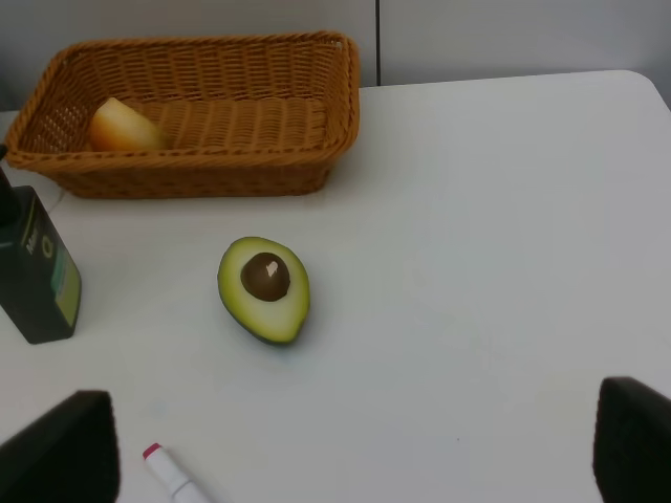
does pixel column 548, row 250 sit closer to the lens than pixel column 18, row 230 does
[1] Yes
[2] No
[2] No
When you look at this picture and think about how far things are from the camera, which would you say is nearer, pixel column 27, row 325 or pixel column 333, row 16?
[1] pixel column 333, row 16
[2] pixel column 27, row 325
[2] pixel column 27, row 325
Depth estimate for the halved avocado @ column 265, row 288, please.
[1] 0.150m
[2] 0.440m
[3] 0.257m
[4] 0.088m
[2] 0.440m
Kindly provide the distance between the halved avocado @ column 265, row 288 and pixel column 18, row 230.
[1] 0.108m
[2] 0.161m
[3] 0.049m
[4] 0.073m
[2] 0.161m
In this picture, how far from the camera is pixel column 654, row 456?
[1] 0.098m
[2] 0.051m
[1] 0.098m
